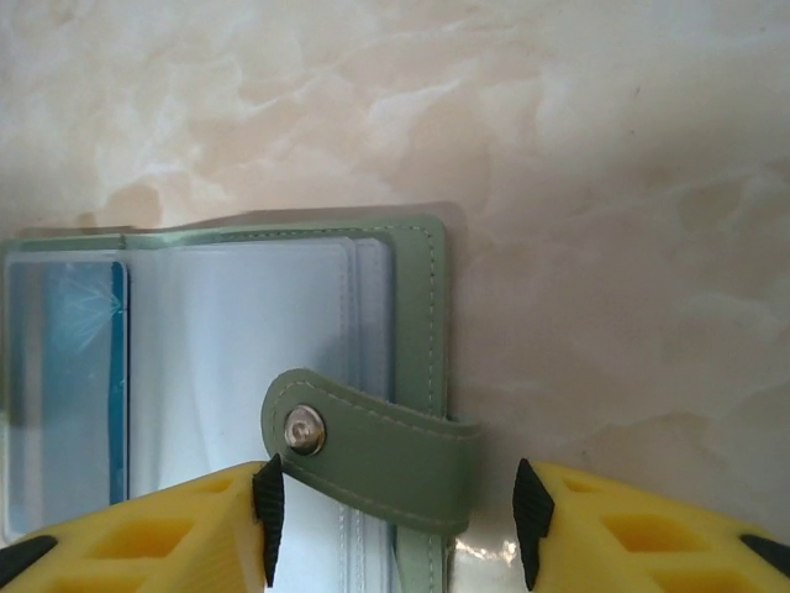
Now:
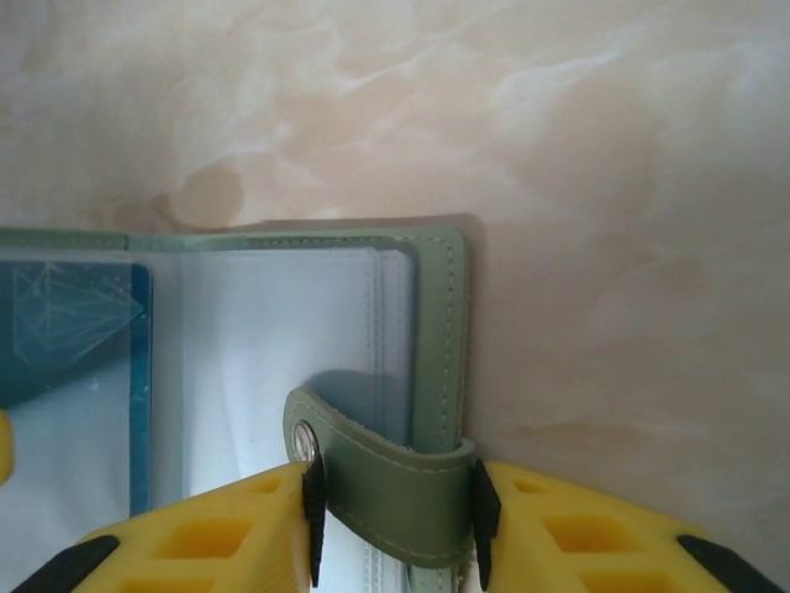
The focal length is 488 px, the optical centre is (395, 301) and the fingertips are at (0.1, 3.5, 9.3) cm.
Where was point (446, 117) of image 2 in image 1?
[331, 137]
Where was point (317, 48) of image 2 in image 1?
[223, 79]
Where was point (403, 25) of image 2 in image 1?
[293, 58]
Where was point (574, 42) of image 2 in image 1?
[427, 73]
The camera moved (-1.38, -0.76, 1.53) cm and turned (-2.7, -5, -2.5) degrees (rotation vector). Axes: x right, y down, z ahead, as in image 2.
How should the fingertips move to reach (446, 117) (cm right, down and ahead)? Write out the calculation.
Same point in image 1: (331, 137)
Lens distortion: small
With the camera's turn undone = (331, 137) rotated by (2.7, 5, 2.5) degrees = (381, 110)
Shift in x = 381 - 446 = -65 px
Pixels from centre = 381 - 395 = -14 px
Depth = (focal length × move right - pixels from centre × move ahead) / shift = (488 × (-1.38) - (-14) × 1.53) / (-65) = (-673.44 - (-21.42)) / (-65) = -652.02 / (-65) = 10.0 cm
Right of the camera = (x - centre x) × depth / focal length = (446 - 395) × 10.0 / 488 = 1.0 cm
Down from the camera = (y - centre y) × depth / focal length = (117 - 301) × 10.0 / 488 = -3.8 cm
Offset = (right, down, depth) - fingertips = (1.0, -3.8, 10.0) - (0.1, 3.5, 9.3) = (0.9, -7.3, 0.7) cm
Would closing now pinch that exact spot? no
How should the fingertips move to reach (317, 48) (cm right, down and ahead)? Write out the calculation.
Same point in image 1: (223, 79)
Lens distortion: small
With the camera's turn undone = (223, 79) rotated by (2.7, 5, 2.5) degrees = (276, 50)
Shift in x = 276 - 317 = -41 px
Pixels from centre = 276 - 395 = -119 px
Depth = (focal length × move right - pixels from centre × move ahead) / shift = (488 × (-1.38) - (-119) × 1.53) / (-41) = (-673.44 - (-182.07)) / (-41) = -491.37 / (-41) = 12.0 cm
Right of the camera = (x - centre x) × depth / focal length = (317 - 395) × 12.0 / 488 = -1.9 cm
Down from the camera = (y - centre y) × depth / focal length = (48 - 301) × 12.0 / 488 = -6.2 cm
Offset = (right, down, depth) - fingertips = (-1.9, -6.2, 12.0) - (0.1, 3.5, 9.3) = (-2.0, -9.7, 2.7) cm
Would closing now pinch that exact spot? no
